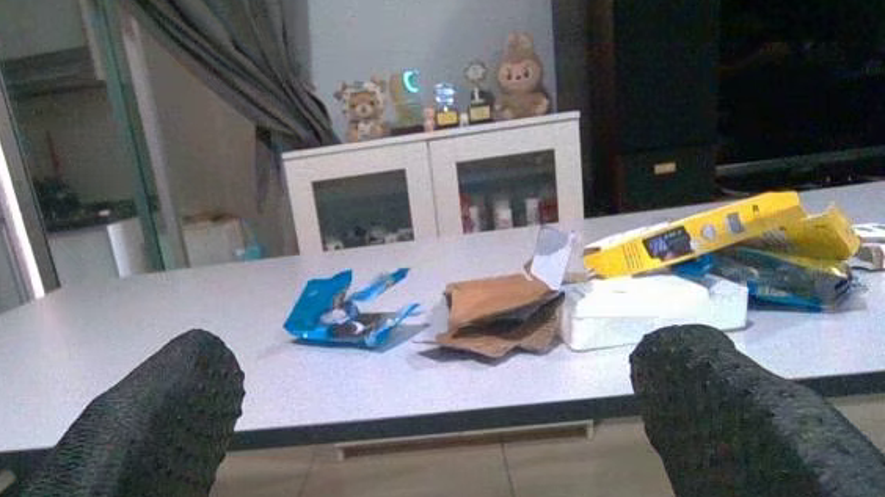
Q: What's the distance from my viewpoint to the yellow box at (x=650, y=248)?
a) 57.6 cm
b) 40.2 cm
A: a
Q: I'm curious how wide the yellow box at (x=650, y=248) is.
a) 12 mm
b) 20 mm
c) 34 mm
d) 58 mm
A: c
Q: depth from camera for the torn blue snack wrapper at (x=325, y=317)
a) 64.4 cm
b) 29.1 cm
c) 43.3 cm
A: a
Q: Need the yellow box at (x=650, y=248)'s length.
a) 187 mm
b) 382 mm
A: a
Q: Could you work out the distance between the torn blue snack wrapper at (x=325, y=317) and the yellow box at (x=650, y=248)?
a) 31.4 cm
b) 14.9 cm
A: a
